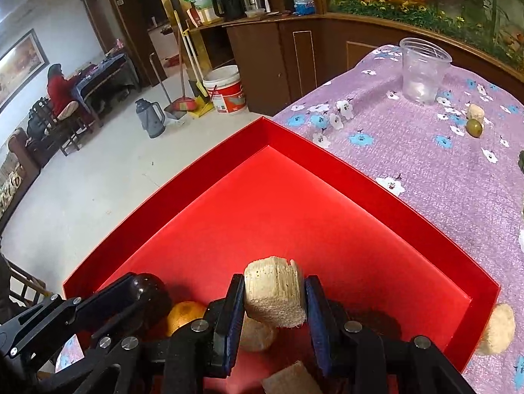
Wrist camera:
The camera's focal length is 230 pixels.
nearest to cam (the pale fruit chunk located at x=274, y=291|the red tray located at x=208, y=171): The pale fruit chunk
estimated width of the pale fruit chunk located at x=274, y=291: 26 millimetres
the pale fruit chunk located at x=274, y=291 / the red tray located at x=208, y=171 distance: 127 millimetres
